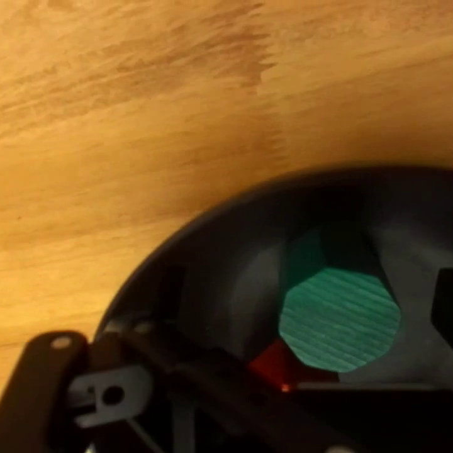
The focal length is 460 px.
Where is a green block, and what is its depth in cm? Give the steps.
Position in the image: (340, 321)
Edge pixels: (278, 322), (385, 276)
Size in pixels = sqrt((385 - 278)^2 + (322 - 276)^2) = 116 px
Real size ≈ 3.7 cm
Distance = focal length * real size / size in pixels = 460 * 3.7 / 116 = 14.7 cm
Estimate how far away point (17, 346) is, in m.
0.217
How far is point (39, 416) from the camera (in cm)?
8.5
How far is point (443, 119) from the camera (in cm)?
16.1
